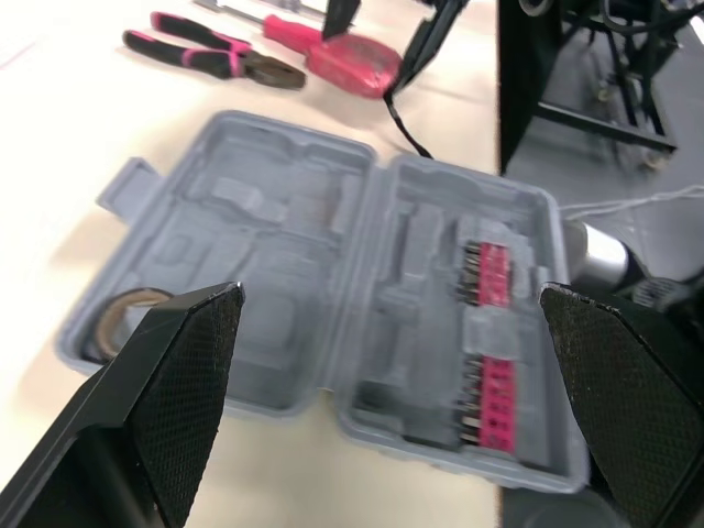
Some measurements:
Nearer to camera: pixel x=437, y=385, or pixel x=241, y=297?
pixel x=241, y=297
Say how far pixel x=407, y=432 is from pixel x=234, y=262.
13 cm
Compared to pixel x=234, y=262, how much farther from the lens is pixel x=195, y=29?
14 cm
Work out how far pixel x=526, y=452 is from the camera's viewpoint.
21 cm
How far is pixel x=437, y=312 away from pixel x=437, y=385?
4 cm
how far apart pixel x=241, y=297 and pixel x=526, y=452
18 cm
Let me know the depth of pixel x=437, y=312.
25 cm
